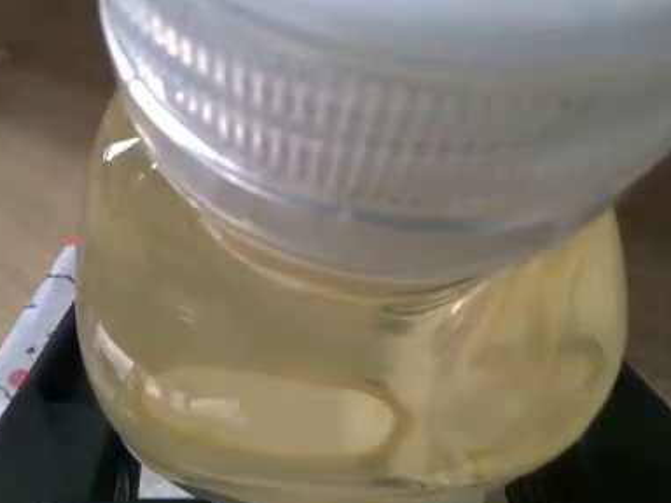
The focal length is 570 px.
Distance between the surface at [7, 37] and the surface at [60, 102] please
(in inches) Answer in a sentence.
The straight-line distance between the surface at [7, 37] and the surface at [60, 102] is 5.0 in.
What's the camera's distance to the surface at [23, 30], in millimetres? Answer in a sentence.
The camera sees the surface at [23, 30] at a depth of 520 mm.
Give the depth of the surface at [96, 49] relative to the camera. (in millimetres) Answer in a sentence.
Seen from the camera, the surface at [96, 49] lies at a depth of 462 mm.
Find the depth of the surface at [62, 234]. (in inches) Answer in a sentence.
From where the picture was taken, the surface at [62, 234] is about 15.2 in away.
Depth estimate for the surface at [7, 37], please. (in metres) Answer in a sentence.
The distance from the camera to the surface at [7, 37] is 0.511 m.
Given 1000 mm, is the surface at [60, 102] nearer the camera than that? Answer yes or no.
Yes.
